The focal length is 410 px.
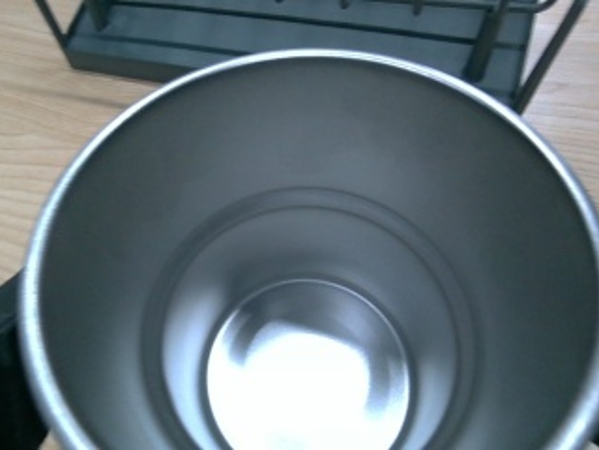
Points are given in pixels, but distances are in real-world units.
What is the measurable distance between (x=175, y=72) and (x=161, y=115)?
0.501 feet

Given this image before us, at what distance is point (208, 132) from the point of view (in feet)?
0.245

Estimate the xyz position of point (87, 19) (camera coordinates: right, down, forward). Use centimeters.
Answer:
(-11.7, -11.3, 21.4)

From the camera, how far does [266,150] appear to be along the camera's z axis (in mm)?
82

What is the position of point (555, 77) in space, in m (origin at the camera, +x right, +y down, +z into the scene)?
(0.119, -0.069, 0.201)

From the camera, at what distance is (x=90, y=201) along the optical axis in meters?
0.061

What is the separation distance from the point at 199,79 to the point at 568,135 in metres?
0.171

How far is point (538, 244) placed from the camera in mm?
60

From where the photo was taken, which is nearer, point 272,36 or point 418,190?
point 418,190

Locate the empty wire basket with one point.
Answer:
(152, 45)

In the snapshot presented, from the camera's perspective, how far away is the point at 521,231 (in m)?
0.063

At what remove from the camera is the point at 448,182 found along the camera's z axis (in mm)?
75

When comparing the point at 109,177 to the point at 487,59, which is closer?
the point at 109,177

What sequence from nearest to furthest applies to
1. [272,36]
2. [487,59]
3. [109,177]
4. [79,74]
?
1. [109,177]
2. [487,59]
3. [272,36]
4. [79,74]

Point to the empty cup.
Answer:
(309, 282)

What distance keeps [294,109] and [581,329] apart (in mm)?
57

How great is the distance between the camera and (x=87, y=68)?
21.8 centimetres

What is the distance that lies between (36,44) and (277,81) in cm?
24.7

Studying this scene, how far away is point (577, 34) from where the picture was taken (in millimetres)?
219
